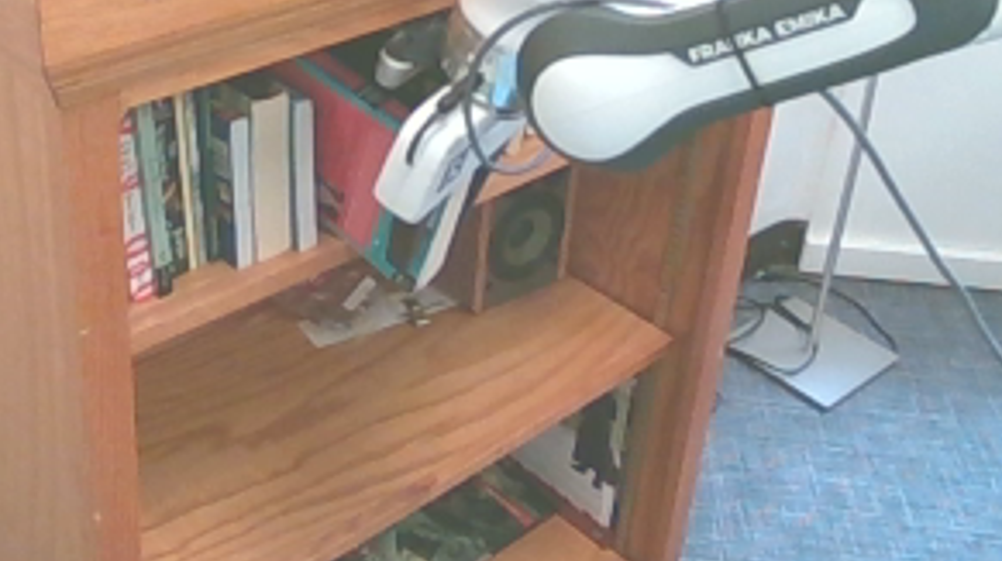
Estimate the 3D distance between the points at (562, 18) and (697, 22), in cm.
7.9
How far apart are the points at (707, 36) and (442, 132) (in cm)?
21.5
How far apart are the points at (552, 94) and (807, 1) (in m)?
0.145
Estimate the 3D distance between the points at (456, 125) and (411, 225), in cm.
13.3
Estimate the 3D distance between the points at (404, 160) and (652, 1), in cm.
20.2
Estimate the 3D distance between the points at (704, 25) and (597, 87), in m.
0.067
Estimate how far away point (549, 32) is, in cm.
76.7
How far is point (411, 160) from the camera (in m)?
0.891
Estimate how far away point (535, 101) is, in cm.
77.4
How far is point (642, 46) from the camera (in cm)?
73.3
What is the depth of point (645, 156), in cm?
76.3
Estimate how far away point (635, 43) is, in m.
0.734
